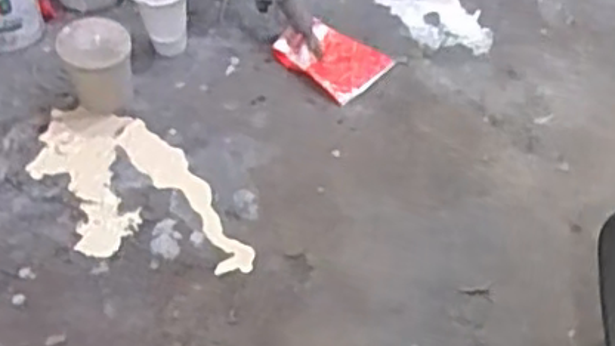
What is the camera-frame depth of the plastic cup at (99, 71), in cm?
115.3
